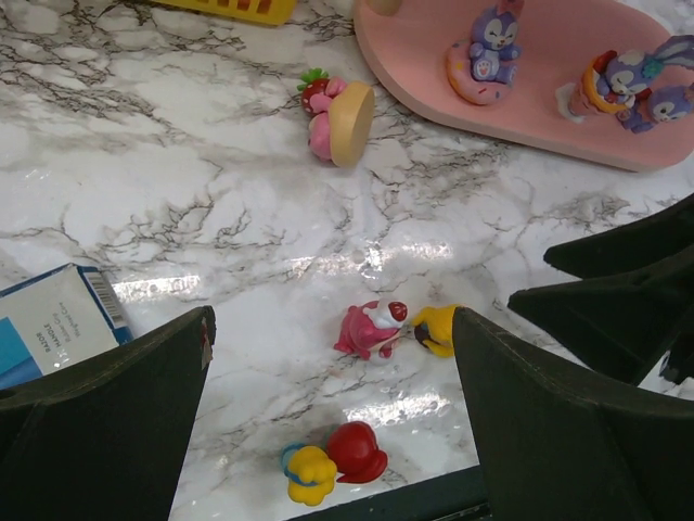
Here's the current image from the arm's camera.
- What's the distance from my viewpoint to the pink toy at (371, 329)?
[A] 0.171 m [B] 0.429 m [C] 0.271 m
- C
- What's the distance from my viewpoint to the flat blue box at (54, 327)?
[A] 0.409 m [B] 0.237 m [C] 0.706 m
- B
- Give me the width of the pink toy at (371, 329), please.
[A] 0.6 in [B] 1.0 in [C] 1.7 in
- C
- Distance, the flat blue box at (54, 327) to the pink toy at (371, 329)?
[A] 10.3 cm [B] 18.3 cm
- B
